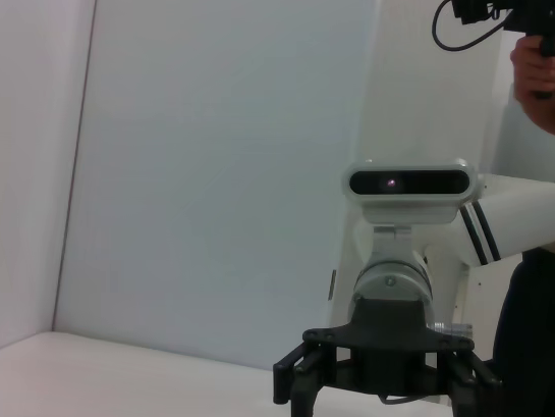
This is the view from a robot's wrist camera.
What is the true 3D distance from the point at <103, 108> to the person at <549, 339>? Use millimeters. 798 millimetres.
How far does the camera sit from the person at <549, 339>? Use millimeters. 1035 millimetres.
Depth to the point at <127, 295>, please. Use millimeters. 873 millimetres.
